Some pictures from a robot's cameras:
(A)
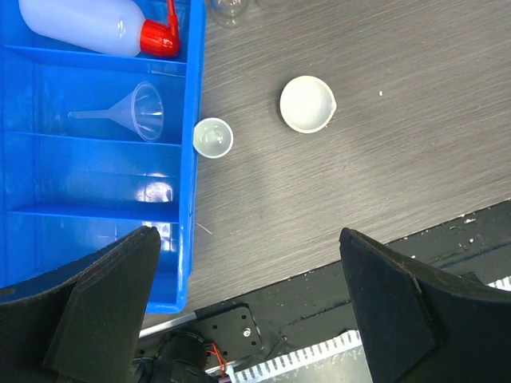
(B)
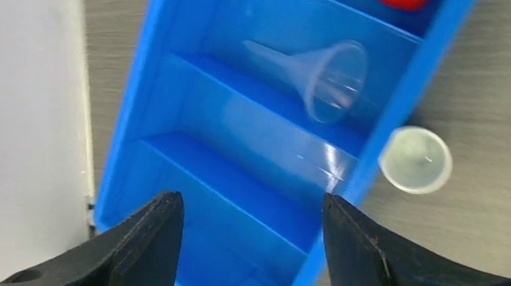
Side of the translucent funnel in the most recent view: right.
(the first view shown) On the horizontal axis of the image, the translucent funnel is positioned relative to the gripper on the left.
